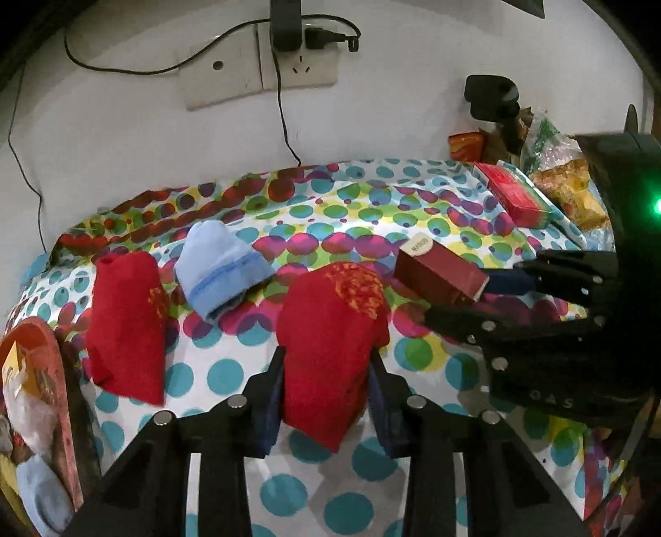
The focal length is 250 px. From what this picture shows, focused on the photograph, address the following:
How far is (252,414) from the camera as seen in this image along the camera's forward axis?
0.073 m

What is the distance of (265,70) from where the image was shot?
18.6 cm

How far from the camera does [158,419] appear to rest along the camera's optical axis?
6.1 centimetres

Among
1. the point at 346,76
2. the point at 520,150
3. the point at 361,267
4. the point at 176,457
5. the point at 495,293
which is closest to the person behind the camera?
the point at 176,457

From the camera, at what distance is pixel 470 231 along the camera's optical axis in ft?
0.713

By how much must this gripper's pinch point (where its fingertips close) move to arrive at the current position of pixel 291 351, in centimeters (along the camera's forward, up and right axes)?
(-2.6, 0.6, -1.4)

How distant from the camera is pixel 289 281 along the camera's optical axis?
18.4 centimetres

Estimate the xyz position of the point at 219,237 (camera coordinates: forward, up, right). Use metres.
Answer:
(0.164, 0.033, -0.075)

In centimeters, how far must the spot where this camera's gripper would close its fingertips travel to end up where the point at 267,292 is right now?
7.0

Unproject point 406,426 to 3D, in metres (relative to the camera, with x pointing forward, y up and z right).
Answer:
(0.069, -0.045, 0.025)

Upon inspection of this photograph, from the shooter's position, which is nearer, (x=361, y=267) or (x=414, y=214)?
(x=361, y=267)

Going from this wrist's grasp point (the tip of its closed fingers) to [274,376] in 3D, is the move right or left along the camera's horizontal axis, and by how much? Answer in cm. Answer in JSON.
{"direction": "left", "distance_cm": 2.0}

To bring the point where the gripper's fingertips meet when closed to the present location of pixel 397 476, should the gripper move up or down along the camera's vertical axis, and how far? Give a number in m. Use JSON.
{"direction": "down", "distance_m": 0.062}

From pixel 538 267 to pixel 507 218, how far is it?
10.8cm

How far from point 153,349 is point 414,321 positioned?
0.556ft

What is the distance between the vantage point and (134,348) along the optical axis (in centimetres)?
12.0

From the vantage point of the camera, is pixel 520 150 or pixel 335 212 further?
pixel 520 150

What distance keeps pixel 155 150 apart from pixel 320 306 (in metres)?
0.269

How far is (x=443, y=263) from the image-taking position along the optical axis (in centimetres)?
15.2

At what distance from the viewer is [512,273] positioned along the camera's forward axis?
0.134 metres

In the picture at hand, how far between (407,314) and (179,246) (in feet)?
0.704

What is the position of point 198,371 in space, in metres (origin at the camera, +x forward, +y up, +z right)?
(0.139, -0.055, -0.081)

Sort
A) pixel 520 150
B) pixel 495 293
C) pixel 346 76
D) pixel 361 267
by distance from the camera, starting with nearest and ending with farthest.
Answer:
1. pixel 361 267
2. pixel 495 293
3. pixel 346 76
4. pixel 520 150

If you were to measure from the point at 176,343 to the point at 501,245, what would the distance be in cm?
29.0

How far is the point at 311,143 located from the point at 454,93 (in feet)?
0.753

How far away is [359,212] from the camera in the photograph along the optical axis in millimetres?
240
